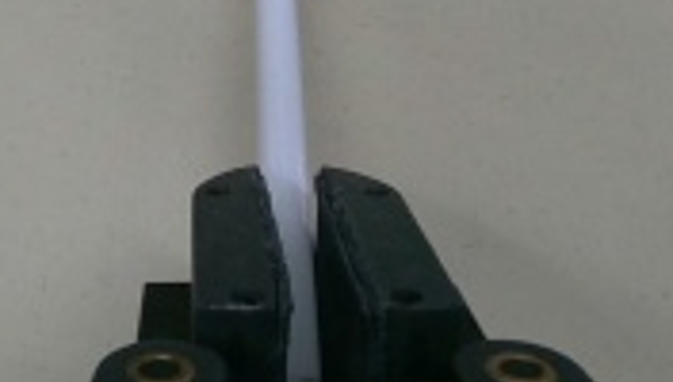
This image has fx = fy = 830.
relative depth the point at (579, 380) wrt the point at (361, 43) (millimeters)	-73
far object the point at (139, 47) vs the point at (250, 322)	point at (139, 47)
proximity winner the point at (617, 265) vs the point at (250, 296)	point at (250, 296)
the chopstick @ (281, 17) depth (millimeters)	141
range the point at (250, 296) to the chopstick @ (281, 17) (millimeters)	75
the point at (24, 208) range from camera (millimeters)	126
